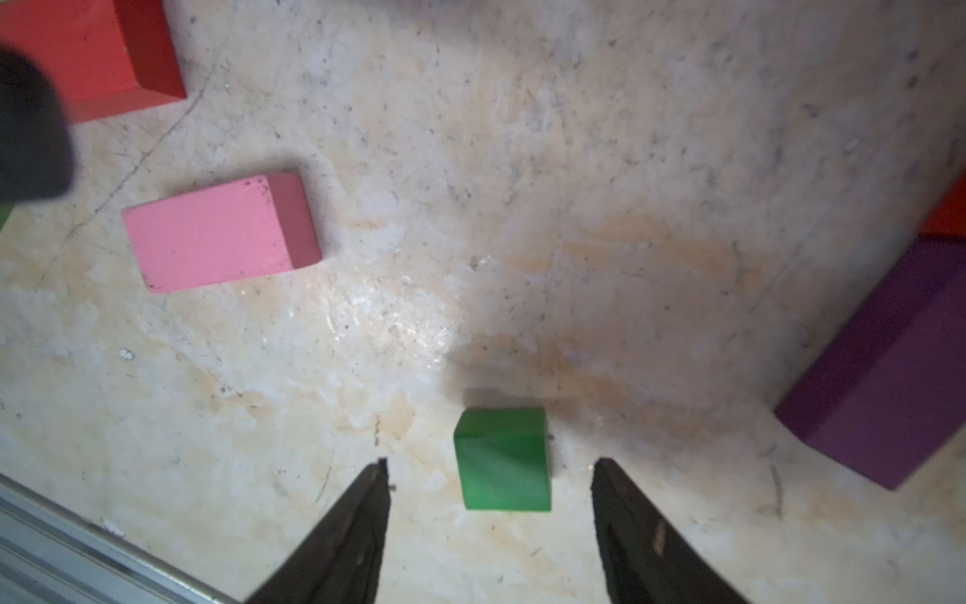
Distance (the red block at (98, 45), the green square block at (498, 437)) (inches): 7
